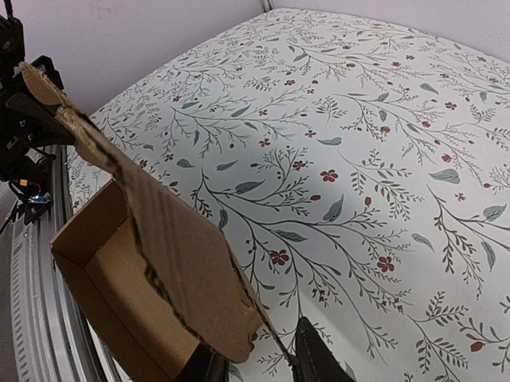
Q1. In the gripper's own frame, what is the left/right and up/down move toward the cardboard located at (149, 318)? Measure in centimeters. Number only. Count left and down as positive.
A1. 9.3, 10.1

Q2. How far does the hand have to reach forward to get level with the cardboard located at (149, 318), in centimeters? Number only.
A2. 7.7

